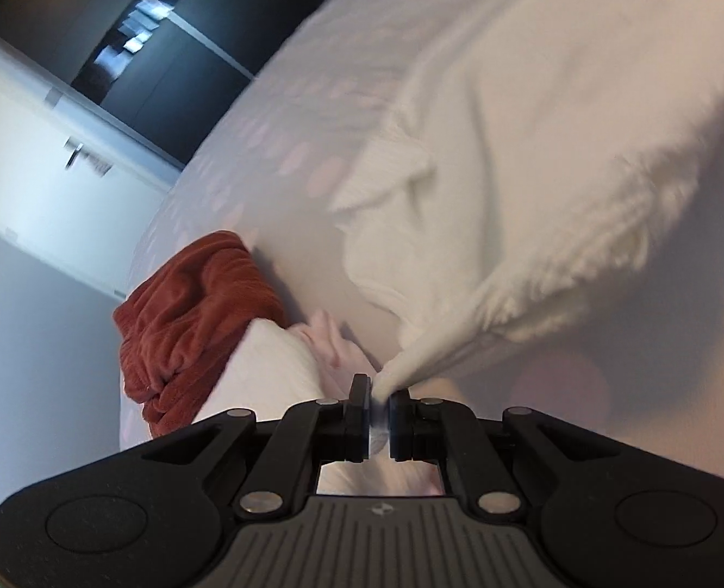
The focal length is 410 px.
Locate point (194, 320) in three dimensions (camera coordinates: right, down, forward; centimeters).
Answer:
(-17.9, 2.9, 41.0)

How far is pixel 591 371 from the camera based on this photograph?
226mm

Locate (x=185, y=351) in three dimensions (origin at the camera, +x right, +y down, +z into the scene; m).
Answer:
(-0.182, 0.059, 0.388)

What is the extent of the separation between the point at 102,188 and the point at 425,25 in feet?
7.39

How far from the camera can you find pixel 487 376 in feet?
0.89

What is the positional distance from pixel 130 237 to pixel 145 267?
1411 mm

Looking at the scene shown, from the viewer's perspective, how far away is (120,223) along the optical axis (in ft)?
7.36

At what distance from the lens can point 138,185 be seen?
2.18 m

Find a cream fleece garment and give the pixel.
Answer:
(543,142)

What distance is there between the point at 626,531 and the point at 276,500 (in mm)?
58

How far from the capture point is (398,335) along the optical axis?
0.34m

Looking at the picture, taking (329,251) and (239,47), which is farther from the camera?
(239,47)

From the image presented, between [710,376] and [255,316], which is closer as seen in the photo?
[710,376]

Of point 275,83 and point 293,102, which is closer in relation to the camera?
point 293,102

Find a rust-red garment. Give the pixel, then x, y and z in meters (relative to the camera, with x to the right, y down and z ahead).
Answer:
[190, 316], at (-0.189, 0.024, 0.420)

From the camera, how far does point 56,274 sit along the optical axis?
82.52 inches

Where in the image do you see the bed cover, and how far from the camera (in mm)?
[270,153], 796 mm

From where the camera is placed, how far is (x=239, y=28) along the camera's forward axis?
1.97 m

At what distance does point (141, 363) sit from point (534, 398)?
15.53 inches

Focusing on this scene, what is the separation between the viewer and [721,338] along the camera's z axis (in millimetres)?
171
